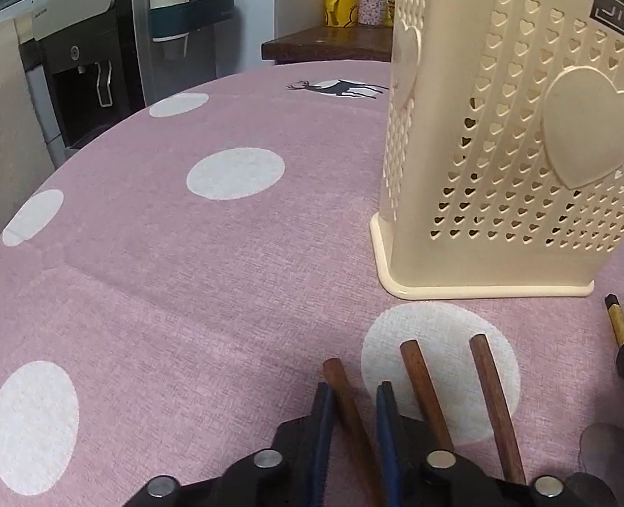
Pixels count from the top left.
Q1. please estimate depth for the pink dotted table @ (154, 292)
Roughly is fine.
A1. 17 centimetres

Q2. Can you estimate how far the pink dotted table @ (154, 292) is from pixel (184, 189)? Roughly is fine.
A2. 9 centimetres

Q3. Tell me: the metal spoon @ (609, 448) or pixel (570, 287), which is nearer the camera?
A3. the metal spoon @ (609, 448)

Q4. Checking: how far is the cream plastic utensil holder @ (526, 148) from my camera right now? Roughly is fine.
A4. 10 centimetres

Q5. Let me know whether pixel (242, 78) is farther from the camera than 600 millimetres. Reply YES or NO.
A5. NO

